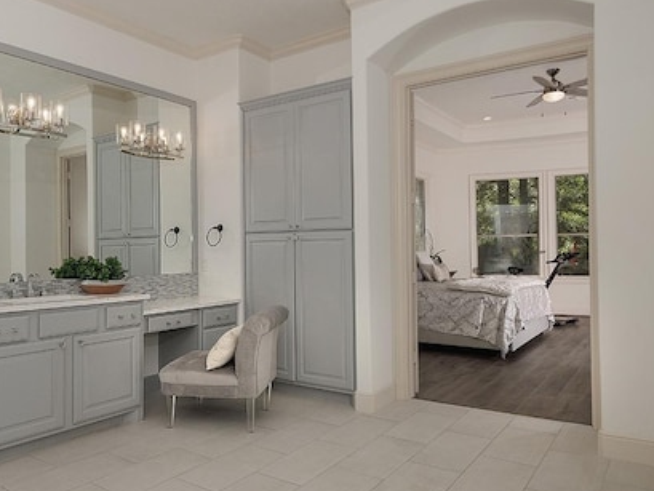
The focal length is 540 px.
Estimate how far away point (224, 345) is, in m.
3.62
